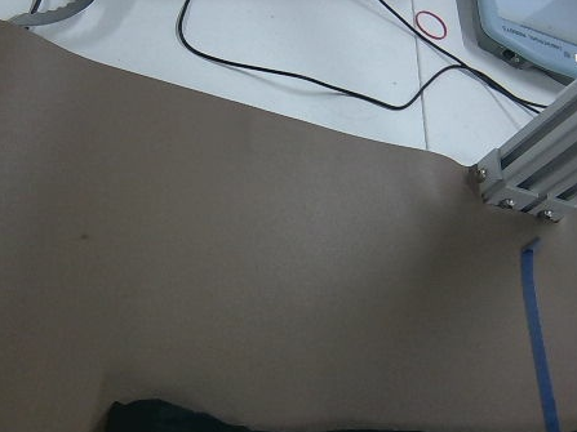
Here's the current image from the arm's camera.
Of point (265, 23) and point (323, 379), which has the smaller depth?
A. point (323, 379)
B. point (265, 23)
A. point (323, 379)

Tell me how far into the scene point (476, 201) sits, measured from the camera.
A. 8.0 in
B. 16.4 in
B. 16.4 in

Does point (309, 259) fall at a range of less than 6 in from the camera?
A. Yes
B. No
B. No

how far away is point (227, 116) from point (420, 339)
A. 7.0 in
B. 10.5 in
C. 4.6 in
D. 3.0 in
A. 7.0 in

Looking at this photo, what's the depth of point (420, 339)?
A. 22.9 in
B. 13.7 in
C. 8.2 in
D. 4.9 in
B. 13.7 in

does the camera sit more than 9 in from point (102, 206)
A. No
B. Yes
B. Yes

